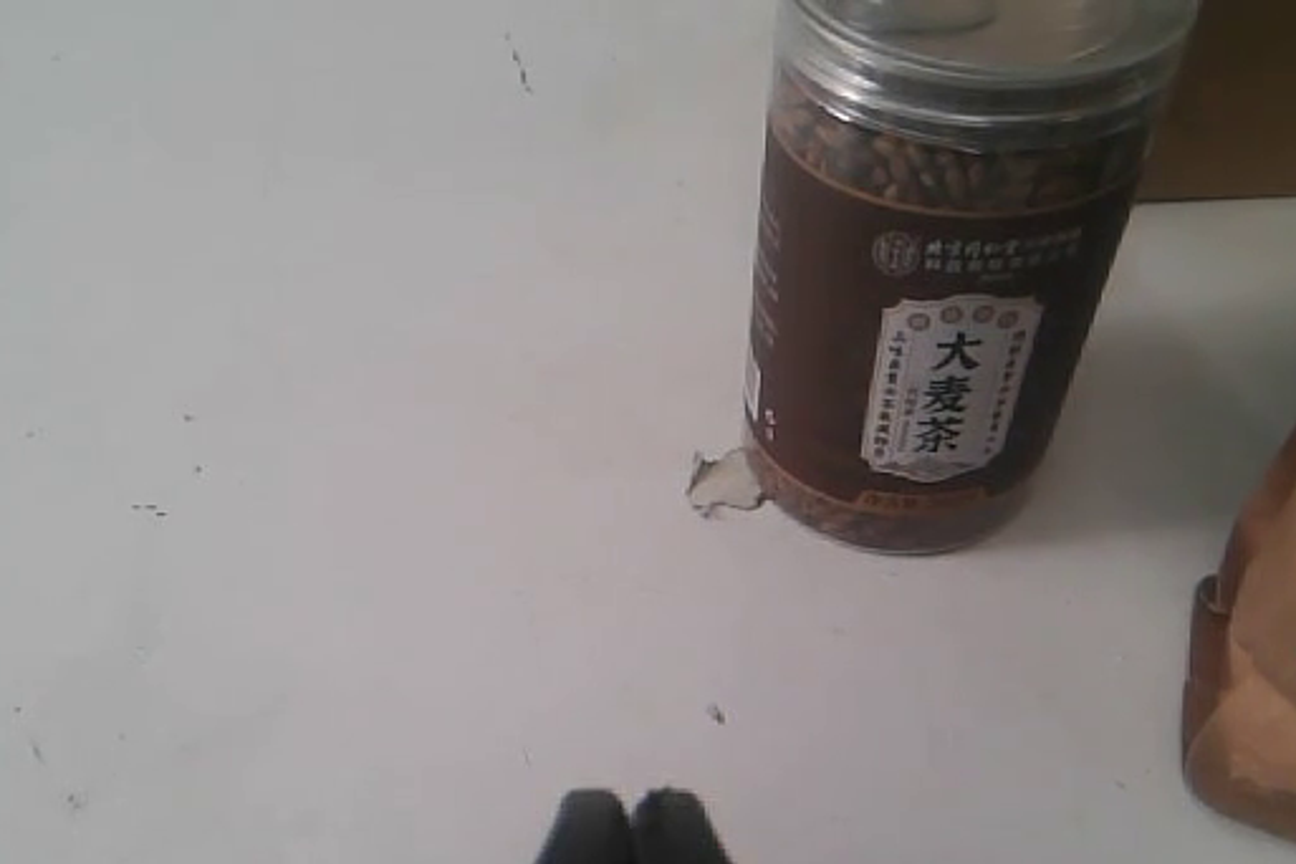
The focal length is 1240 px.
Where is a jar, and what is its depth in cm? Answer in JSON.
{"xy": [956, 140], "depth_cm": 21.3}
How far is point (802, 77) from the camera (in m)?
0.226
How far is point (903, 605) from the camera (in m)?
0.286
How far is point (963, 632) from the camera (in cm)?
28.0
